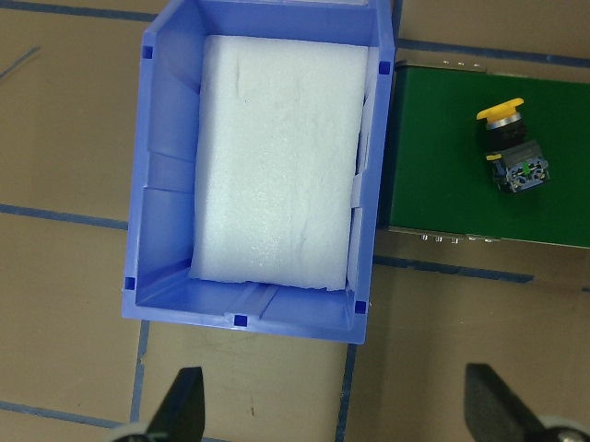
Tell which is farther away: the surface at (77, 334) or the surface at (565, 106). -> The surface at (77, 334).
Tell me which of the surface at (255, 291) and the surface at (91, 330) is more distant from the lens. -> The surface at (91, 330).
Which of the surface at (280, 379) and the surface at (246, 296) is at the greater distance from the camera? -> The surface at (280, 379).
